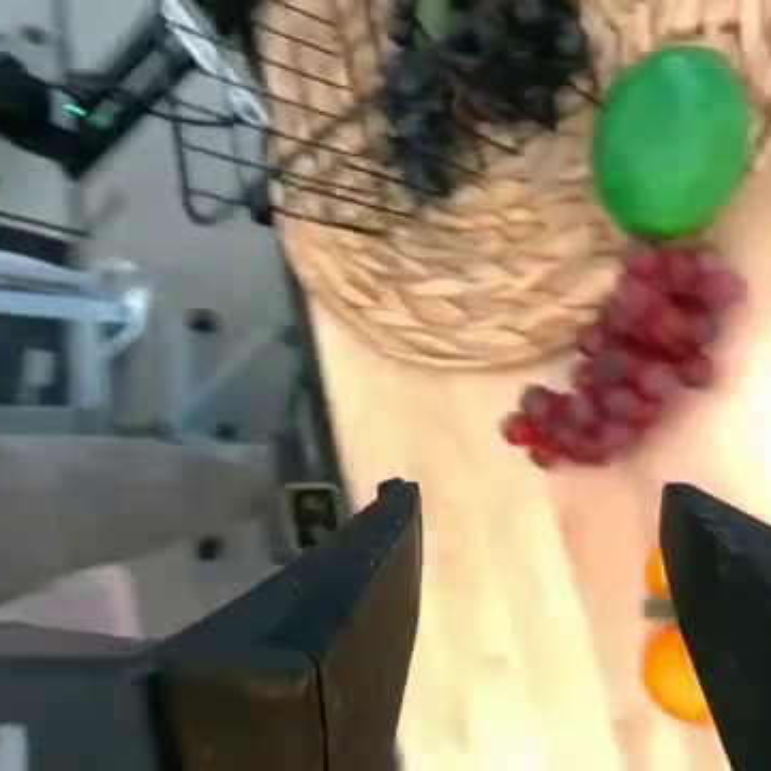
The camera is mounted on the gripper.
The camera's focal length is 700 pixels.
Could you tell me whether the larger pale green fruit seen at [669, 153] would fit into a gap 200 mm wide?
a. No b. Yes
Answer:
b
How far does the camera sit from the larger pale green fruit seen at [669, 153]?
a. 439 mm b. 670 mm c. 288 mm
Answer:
c
